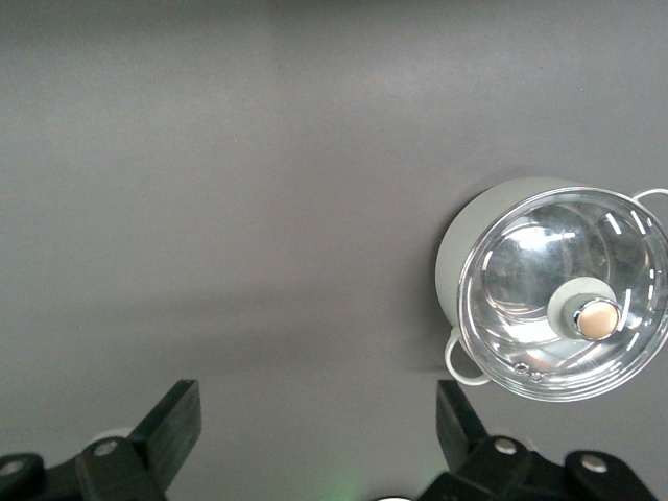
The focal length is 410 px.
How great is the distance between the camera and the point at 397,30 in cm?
50.0

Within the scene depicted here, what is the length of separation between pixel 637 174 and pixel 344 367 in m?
0.480

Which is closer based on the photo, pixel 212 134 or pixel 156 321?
pixel 212 134

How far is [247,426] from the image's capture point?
63.3cm

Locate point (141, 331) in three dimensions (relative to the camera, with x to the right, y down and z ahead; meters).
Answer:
(-0.292, 0.119, 0.600)

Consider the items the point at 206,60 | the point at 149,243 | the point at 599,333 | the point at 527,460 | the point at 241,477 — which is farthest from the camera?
the point at 241,477

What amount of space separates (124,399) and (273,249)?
1.126 feet

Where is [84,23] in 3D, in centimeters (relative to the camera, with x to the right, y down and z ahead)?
(-32.1, -29.0, 50.8)

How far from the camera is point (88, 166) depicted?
54.8 centimetres

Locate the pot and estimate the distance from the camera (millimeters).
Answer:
(558, 293), 405 millimeters

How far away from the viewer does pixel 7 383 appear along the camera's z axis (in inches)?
24.65

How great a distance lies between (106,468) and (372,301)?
0.493 metres

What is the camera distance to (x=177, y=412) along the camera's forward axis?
0.133 meters

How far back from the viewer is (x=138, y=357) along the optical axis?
610mm

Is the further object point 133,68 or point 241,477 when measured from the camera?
point 241,477

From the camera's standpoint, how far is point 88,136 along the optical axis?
0.539m

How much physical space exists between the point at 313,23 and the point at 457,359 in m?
0.467

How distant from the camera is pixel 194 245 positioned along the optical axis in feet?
1.866
